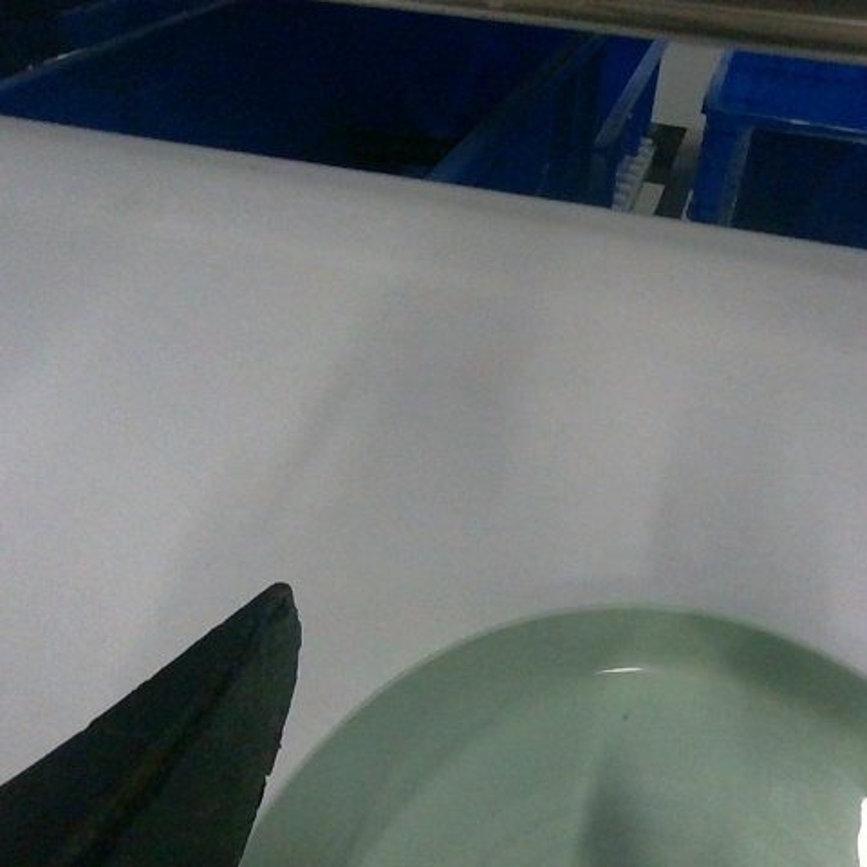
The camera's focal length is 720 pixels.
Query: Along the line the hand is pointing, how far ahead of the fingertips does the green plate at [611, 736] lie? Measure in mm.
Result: That'd be 38 mm.
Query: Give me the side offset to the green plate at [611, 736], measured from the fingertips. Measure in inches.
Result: That's 0.4 in right.
